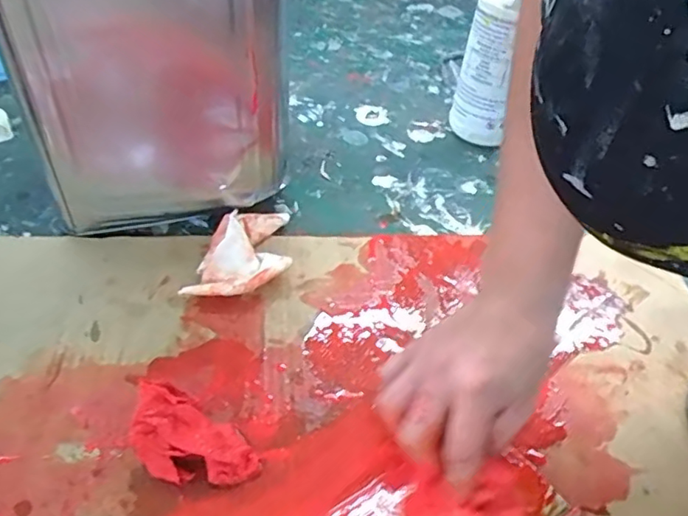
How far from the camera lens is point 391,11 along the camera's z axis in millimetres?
1036

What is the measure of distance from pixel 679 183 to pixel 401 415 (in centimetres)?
26.2

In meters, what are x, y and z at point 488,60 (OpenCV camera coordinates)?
(0.164, -0.226, 0.663)

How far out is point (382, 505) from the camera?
385 mm

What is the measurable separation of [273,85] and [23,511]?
15.09 inches

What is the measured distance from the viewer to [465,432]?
0.361m

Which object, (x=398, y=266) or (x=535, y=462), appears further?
(x=398, y=266)

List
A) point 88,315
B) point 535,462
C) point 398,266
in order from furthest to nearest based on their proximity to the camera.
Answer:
point 398,266 → point 88,315 → point 535,462

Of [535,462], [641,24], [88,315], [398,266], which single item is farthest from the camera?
[398,266]

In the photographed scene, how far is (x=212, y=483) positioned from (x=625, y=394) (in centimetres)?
33.3

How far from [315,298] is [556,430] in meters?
0.222

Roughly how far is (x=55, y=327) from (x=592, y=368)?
0.453 meters

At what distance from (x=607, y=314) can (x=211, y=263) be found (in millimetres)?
364

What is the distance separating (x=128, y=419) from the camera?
0.415 m

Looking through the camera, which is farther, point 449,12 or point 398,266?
point 449,12

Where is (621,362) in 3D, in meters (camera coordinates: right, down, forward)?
(0.232, 0.088, 0.495)

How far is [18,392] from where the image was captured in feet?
1.392

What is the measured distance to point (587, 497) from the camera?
1.348 feet

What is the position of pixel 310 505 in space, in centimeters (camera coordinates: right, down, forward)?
(-2.4, 16.9, 38.6)

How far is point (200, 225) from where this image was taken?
586 mm

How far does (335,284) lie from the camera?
1.734ft

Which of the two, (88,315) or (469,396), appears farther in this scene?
(88,315)

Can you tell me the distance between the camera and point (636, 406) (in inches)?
18.41
